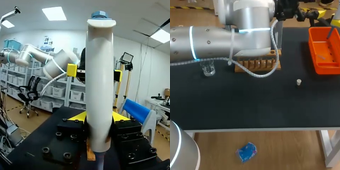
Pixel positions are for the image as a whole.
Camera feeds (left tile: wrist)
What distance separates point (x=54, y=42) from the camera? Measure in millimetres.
Roughly 2701 millimetres.
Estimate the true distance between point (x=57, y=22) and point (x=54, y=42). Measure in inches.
Roughly 27.7 inches.
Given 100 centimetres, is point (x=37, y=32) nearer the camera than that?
Nope.
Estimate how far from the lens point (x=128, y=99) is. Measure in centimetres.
Roughly 51.3 centimetres.
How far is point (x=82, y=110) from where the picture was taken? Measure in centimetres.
Roughly 99.0 centimetres.
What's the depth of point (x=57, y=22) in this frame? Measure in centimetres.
Roughly 222.3 centimetres.
